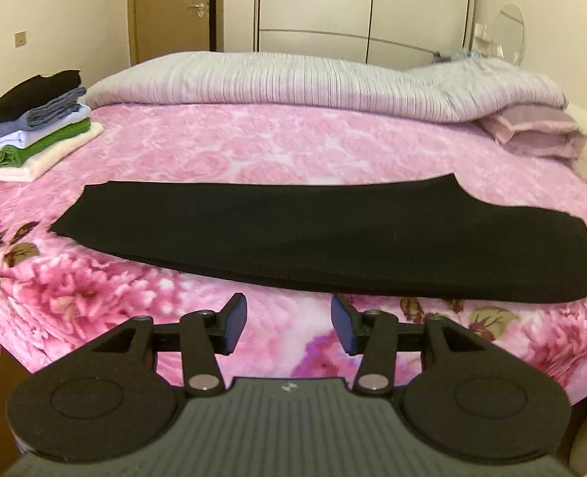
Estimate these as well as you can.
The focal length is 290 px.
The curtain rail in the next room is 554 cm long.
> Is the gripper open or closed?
Open
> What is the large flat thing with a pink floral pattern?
A bedspread on a bed
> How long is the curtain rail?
554 cm
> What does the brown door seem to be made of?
Wood
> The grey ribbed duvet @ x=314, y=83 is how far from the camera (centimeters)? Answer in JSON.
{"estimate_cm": 81.1}
